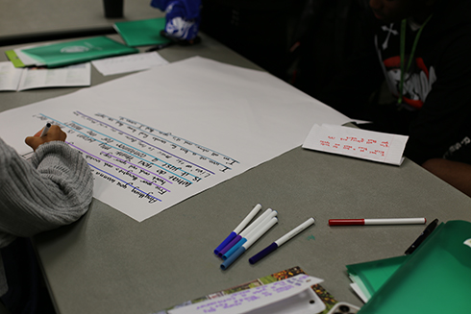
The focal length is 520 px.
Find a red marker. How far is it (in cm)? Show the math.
Pixel: (377, 221)
Edge pixels: (329, 222), (426, 221)
Span in pixels = √((426 - 329)² + (222 - 221)²) = 97 px
True span ≈ 13.9 cm
Distance = focal length · true span / span in pixels = 520 · 13.9 / 97 = 74.5 cm
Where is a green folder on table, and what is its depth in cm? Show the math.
Pixel: (78, 51)
Edge pixels: (23, 52), (136, 49)
Span in pixels = √((136 - 23)² + (52 - 49)²) = 113 px
True span ≈ 26.7 cm
Distance = focal length · true span / span in pixels = 520 · 26.7 / 113 = 122.9 cm
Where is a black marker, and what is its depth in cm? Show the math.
Pixel: (422, 236)
Edge pixels: (406, 254), (437, 219)
Span in pixels = √((437 - 406)² + (254 - 219)²) = 47 px
True span ≈ 6.6 cm
Distance = focal length · true span / span in pixels = 520 · 6.6 / 47 = 73.0 cm
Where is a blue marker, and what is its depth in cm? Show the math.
Pixel: (281, 241)
Edge pixels: (250, 262), (313, 218)
Span in pixels = √((313 - 250)² + (262 - 218)²) = 77 px
True span ≈ 10.2 cm
Distance = focal length · true span / span in pixels = 520 · 10.2 / 77 = 68.9 cm
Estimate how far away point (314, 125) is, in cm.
96.5
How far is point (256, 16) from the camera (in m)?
1.37
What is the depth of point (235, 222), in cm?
73.9
